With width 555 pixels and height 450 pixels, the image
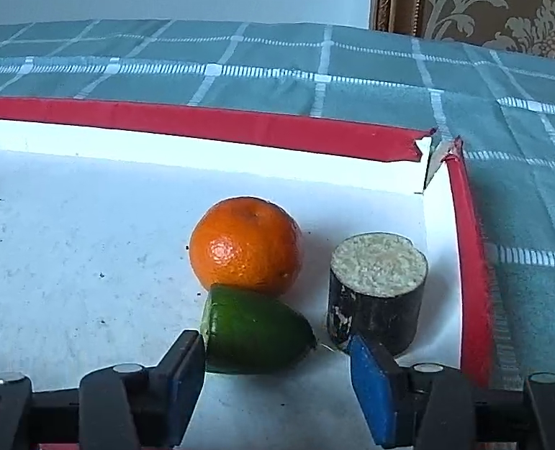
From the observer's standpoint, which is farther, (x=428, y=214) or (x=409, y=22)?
(x=409, y=22)

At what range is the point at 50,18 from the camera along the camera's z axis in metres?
0.757

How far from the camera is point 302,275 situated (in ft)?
0.746

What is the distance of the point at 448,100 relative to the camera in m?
0.405

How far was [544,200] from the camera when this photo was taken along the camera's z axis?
290 millimetres

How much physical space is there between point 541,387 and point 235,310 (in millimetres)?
109

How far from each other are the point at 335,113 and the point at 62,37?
34.5 cm

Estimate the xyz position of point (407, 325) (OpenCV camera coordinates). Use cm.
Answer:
(4.5, 3.5, 18.2)

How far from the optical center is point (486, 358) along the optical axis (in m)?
0.151

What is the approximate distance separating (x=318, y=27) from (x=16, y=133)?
36.1cm

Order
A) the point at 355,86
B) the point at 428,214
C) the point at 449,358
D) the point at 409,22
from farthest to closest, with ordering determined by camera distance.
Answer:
the point at 409,22, the point at 355,86, the point at 428,214, the point at 449,358

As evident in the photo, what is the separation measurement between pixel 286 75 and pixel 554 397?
0.381 metres

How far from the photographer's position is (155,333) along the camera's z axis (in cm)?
19.8

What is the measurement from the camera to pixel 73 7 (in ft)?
2.482

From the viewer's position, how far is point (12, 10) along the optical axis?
0.739 metres

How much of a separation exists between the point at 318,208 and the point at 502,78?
0.297 m

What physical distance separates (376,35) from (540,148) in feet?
0.850

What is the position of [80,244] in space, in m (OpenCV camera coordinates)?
(-0.091, 0.009, 0.237)

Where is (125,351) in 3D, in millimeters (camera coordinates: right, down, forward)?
(-56, 47, 190)

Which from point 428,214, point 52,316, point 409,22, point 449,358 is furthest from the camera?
point 409,22

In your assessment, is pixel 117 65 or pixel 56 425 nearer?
pixel 56 425

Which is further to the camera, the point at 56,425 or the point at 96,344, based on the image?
the point at 96,344

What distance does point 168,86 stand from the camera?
0.407 metres
